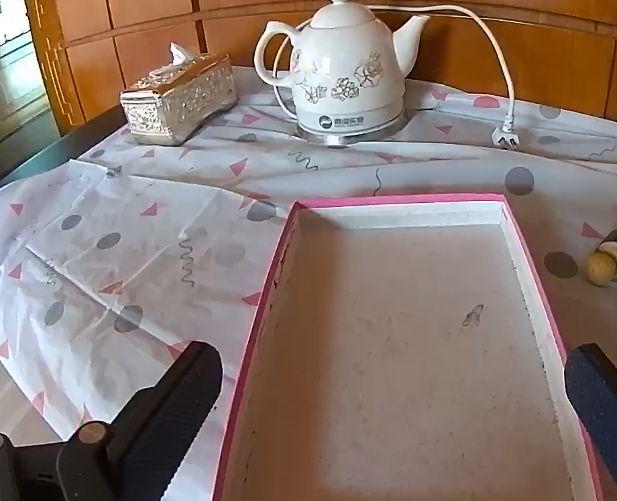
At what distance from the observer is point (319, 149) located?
49.4cm

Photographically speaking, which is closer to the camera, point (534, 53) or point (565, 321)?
point (565, 321)

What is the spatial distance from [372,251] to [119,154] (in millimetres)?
487

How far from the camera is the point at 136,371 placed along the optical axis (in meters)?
0.283

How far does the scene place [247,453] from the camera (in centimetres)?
21.9

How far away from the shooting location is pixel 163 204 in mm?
465

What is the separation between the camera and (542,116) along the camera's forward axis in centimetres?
45.9

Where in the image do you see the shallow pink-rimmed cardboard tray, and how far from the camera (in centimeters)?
[289,240], 34.3 centimeters

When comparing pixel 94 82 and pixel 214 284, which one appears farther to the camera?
pixel 94 82

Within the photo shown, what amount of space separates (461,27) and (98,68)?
1.066 m

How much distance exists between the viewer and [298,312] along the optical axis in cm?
30.2

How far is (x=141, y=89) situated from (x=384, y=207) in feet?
1.461

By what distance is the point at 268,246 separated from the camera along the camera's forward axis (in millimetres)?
376

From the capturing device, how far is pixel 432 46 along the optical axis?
20.40 inches

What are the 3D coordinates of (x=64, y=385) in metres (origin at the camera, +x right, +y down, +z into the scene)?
(-0.215, 0.116, 0.295)

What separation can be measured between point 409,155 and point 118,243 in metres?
0.339

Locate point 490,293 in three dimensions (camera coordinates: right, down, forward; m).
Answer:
(0.132, 0.033, 0.280)

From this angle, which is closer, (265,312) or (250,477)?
(250,477)
